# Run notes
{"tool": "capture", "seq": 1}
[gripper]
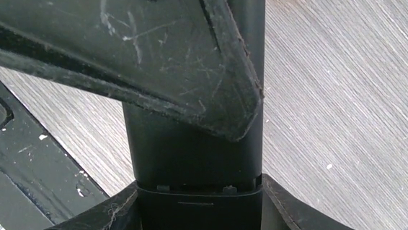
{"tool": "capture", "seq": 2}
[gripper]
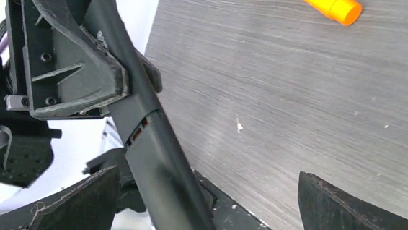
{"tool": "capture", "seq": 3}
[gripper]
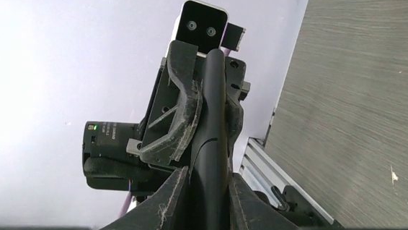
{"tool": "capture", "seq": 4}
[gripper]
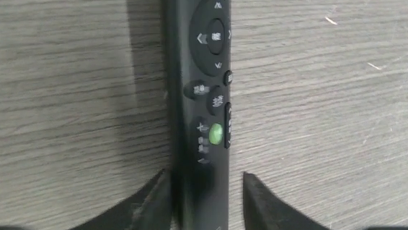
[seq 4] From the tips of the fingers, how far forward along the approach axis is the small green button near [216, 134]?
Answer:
Roughly 0.5 cm ahead of the tips.
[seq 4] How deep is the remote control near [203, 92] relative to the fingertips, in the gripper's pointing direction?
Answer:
I'd say 1.2 cm.
